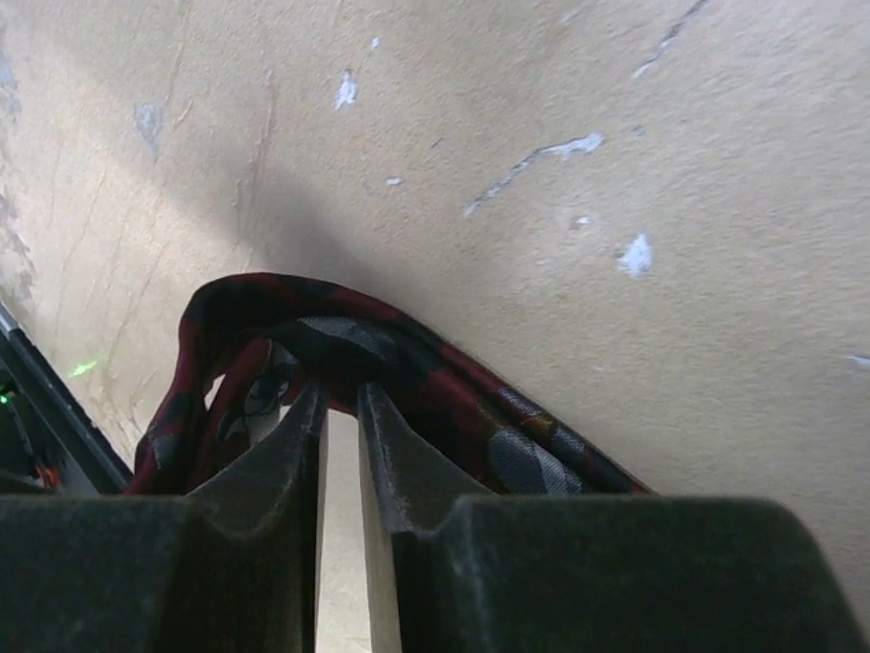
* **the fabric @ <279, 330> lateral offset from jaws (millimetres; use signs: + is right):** -16
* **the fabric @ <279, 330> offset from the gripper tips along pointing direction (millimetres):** 12
